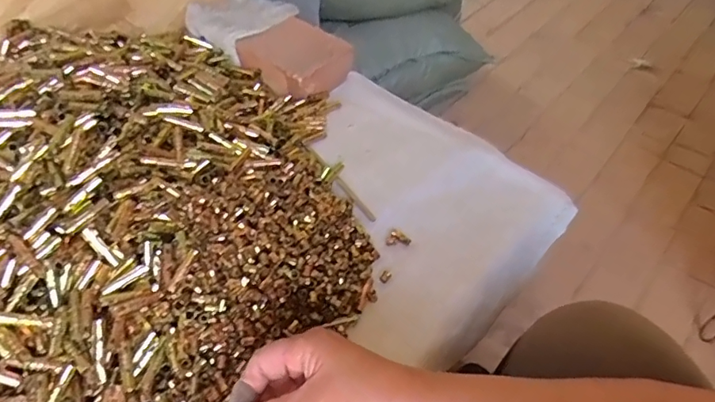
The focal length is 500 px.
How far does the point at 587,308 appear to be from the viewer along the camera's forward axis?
473 millimetres

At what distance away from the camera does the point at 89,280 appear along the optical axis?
1.383 ft

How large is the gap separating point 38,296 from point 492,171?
0.484m

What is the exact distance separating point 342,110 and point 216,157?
203 millimetres

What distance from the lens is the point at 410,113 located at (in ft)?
2.246

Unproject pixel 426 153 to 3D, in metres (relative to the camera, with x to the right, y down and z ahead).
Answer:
(0.083, -0.058, 0.610)

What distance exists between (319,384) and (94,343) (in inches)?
7.66

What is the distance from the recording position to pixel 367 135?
0.628 m

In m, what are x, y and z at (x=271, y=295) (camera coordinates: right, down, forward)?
(-0.076, 0.084, 0.445)

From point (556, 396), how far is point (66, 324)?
37.2 cm

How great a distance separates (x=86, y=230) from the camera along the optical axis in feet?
1.383

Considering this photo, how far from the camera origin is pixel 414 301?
0.498 meters

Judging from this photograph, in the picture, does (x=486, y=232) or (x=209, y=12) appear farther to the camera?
(x=209, y=12)

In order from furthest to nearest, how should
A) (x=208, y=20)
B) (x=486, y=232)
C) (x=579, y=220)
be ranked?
(x=579, y=220)
(x=208, y=20)
(x=486, y=232)

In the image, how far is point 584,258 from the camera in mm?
1196

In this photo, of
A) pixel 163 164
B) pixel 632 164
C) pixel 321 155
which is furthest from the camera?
pixel 632 164

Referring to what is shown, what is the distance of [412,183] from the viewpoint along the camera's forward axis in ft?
1.885

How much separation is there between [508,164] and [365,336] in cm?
30.1

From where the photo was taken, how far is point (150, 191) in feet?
1.498

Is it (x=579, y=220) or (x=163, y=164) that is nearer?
(x=163, y=164)

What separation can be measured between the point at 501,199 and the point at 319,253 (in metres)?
0.235

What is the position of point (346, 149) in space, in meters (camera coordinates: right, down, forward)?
(-0.014, -0.063, 0.615)

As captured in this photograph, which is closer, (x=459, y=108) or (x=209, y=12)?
(x=209, y=12)
